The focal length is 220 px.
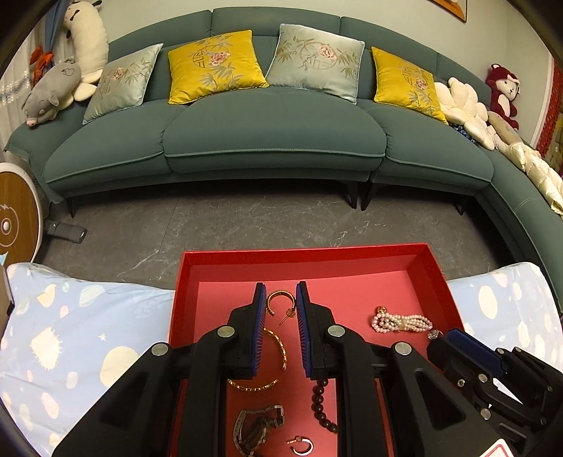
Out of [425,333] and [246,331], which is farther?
[425,333]

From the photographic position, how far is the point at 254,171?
2.155ft

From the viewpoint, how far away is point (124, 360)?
140 millimetres

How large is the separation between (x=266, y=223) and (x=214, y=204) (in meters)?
0.240

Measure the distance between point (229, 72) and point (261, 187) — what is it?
53.7 cm

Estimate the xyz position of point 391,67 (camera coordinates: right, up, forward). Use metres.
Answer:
(0.539, 0.839, 0.738)

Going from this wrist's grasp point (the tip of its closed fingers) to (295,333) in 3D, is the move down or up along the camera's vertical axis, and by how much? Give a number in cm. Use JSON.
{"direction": "down", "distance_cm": 5.1}

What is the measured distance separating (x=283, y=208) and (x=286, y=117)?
372 millimetres

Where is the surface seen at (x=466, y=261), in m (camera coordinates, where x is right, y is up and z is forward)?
(0.845, -0.117, 0.736)

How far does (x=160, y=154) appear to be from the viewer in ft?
1.849

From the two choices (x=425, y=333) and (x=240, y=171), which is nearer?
(x=425, y=333)

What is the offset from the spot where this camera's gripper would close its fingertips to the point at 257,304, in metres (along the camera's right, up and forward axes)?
(-0.012, 0.002, -0.030)

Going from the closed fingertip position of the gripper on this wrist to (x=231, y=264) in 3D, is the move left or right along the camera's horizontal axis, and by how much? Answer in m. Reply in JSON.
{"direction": "left", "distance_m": 0.045}

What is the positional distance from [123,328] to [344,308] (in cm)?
22.4

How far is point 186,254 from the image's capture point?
0.171 metres

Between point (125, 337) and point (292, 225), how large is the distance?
27.38 inches

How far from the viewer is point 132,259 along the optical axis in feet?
2.160

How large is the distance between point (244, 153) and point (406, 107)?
81.0cm

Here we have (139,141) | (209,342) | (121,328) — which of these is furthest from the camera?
(139,141)

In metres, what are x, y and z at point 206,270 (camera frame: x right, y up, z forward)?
(-0.070, -0.031, 0.190)

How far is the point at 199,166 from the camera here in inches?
23.82

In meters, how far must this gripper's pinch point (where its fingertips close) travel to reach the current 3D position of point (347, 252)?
0.086

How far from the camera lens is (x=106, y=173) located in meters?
0.551

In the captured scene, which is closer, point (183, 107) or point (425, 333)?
point (425, 333)

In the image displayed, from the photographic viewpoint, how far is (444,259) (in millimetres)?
742

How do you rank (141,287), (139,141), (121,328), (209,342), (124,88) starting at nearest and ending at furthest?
(209,342), (121,328), (141,287), (139,141), (124,88)

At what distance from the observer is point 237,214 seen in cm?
83.1
